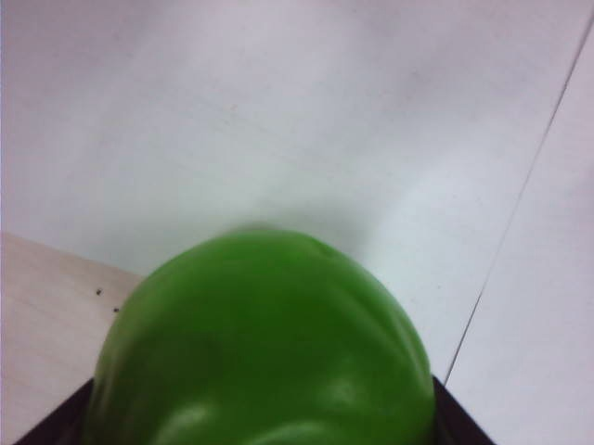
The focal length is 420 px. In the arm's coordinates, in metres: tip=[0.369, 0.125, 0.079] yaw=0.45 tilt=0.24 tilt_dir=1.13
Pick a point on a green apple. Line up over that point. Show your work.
Green apple: at (261, 348)
Spot straight below the gripper: (252, 284)
Offset right in the picture ~ -0.001 m
Offset up in the picture ~ 0.021 m (as if seen from straight overhead; perspective puts the point's pixel below the landing spot)
Picture right, in the arm's axes = (cos(yaw), sin(yaw)) = (cos(0.45), sin(0.45)) = (0.900, 0.435)
Picture up, in the arm's axes = (-sin(yaw), cos(yaw)) = (-0.435, 0.900)
Move = offset right * picture right + offset up * picture up = -0.001 * (0.900, 0.435) + 0.021 * (-0.435, 0.900) = (-0.010, 0.018) m
New position = tip + move = (0.369, 0.125) + (-0.010, 0.018) = (0.359, 0.143) m
Distance to move = sqrt((-0.010)**2 + 0.018**2) = 0.021 m
Lined up before moving (within 0.02 m)? 0.021 >= 0.02, so no
